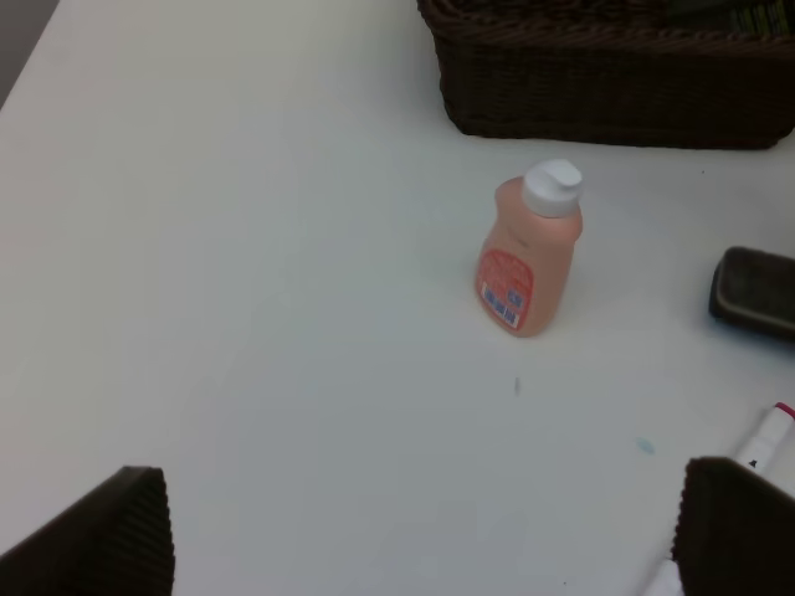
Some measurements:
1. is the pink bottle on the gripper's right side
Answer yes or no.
Yes.
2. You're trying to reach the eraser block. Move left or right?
Right.
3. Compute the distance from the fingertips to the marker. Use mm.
329 millimeters.
